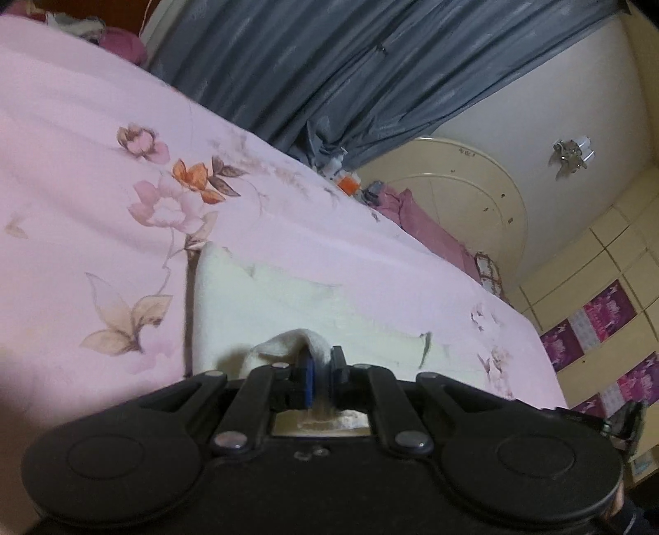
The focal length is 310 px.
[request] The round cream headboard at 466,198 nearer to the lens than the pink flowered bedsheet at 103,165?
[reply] Nope.
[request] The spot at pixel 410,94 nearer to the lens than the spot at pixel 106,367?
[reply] Nope.
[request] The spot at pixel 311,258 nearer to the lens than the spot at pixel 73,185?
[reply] Nope.
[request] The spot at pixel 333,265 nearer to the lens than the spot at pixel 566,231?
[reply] Yep.
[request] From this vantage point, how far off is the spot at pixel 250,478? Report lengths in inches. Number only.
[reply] 1.9
